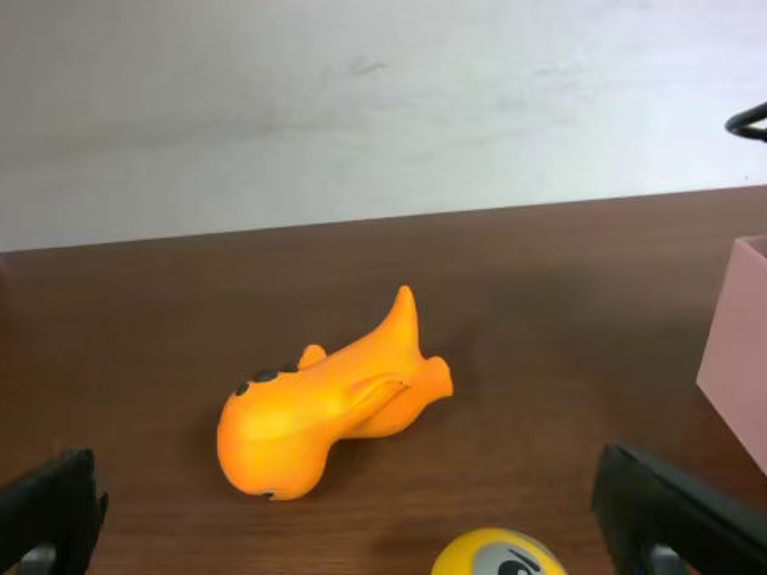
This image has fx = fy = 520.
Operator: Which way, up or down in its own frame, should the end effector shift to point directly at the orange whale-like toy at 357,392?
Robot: Go down.
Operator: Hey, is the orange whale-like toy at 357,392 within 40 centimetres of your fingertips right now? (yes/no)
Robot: Yes.
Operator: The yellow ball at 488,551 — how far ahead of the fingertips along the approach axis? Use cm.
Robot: Still 6.1 centimetres.
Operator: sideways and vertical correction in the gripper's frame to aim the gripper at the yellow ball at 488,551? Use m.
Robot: Shift 0.051 metres right and 0.103 metres down.
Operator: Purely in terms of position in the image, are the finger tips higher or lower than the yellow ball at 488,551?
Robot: The finger tips are higher in the image.
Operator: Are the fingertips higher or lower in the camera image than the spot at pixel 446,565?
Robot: The fingertips are higher in the camera image.
